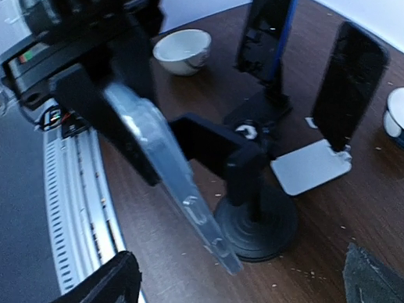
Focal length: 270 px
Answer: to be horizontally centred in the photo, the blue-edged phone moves left.
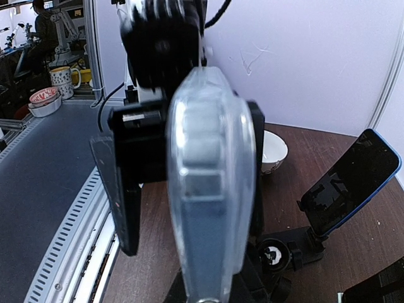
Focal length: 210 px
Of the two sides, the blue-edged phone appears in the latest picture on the right.
